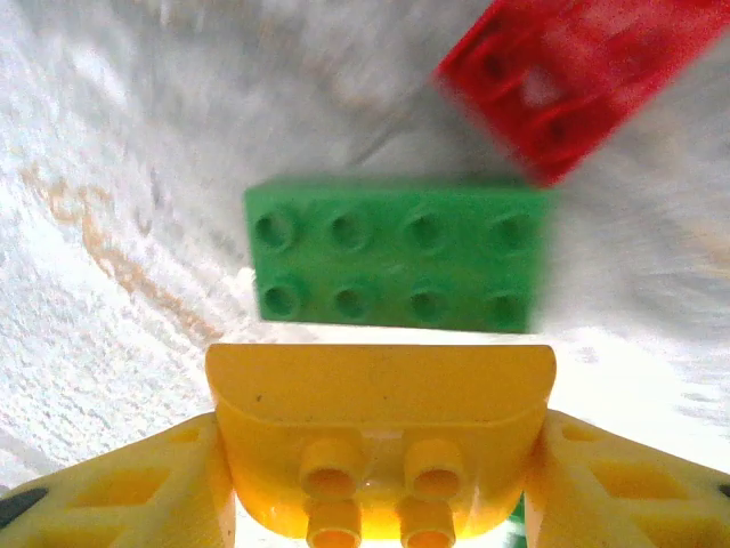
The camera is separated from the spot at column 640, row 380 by 0.117 m.
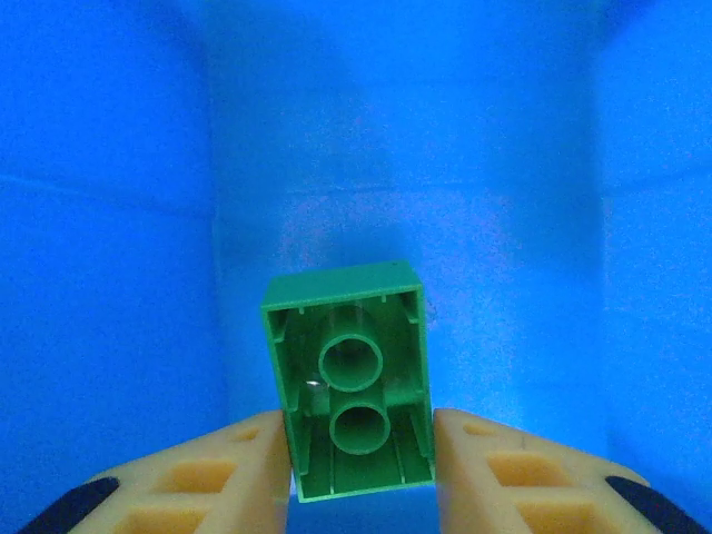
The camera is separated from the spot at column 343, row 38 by 0.141 m.
